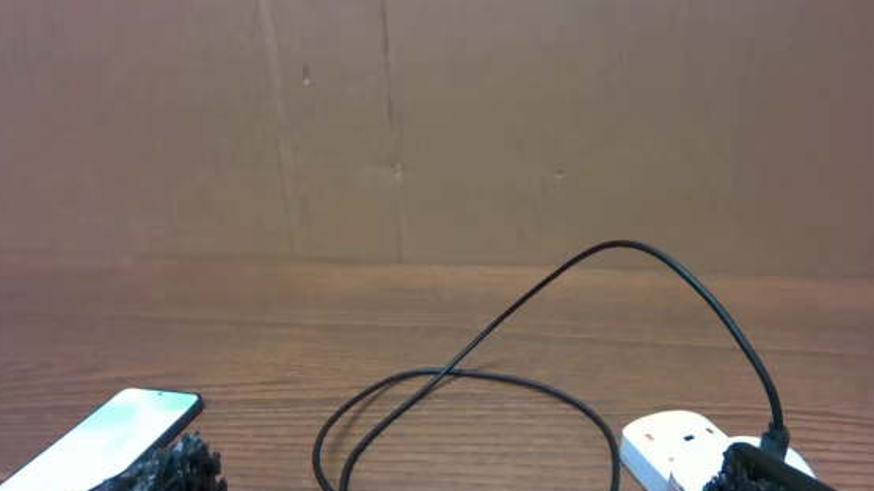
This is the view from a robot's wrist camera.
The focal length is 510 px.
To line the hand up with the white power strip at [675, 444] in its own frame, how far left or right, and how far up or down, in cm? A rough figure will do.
12 to the right, 15 down

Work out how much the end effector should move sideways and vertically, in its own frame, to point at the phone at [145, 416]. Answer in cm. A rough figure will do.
25 to the left, 18 down

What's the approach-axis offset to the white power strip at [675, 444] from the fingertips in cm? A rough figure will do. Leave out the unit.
17

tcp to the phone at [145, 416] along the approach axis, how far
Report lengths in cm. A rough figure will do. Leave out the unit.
23

